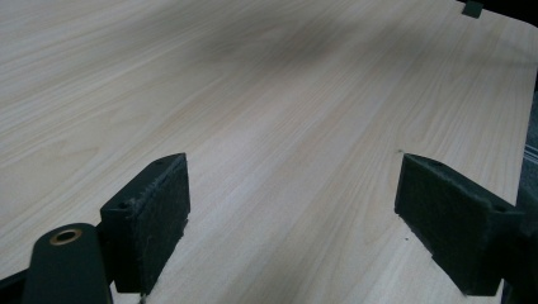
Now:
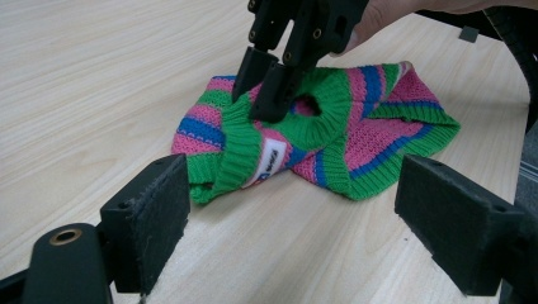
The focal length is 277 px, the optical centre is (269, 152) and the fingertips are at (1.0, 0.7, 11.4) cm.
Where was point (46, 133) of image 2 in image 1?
[22, 121]
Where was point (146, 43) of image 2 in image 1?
[130, 22]
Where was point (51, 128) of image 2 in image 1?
[27, 116]
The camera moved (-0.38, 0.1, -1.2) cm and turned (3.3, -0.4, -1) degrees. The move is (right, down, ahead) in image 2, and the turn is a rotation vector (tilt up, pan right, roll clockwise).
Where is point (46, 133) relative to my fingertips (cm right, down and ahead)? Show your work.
In image 1: (22, 121)
Lens distortion: small
Corrected for the turn = (22, 121) rotated by (-3.3, 0.4, 1) degrees = (27, 133)
Parallax in x = 27 - 46 = -19 px
Pixels from centre = 27 - 269 = -242 px
Depth = (focal length · move right - pixels from centre · move ahead) / parallax = (277 · (-0.38) - (-242) · (-1.2)) / (-19) = (-105.26 - 290.4) / (-19) = -395.66 / (-19) = 20.8 cm
Right of the camera ≈ -17.0 cm
Down from the camera ≈ -1.4 cm
From the fingertips = (right, down, depth) - fingertips = (-17.0, -1.4, 20.8) - (1.0, 0.7, 11.4) = (-18.0, -2.1, 9.4) cm
Would closing now pinch that exact spot? no
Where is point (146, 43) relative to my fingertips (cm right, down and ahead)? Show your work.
In image 1: (130, 22)
Lens distortion: small
Corrected for the turn = (130, 22) rotated by (-3.3, 0.4, 1) degrees = (138, 39)
Parallax in x = 138 - 146 = -8 px, too small to triangulate
Depth by eye ≈ 29.9 cm
Right of the camera ≈ -13.4 cm
Down from the camera ≈ -11.9 cm
From the fingertips = (right, down, depth) - fingertips = (-13.4, -11.9, 29.9) - (1.0, 0.7, 11.4) = (-14.4, -12.6, 18.5) cm
Would closing now pinch that exact spot? no
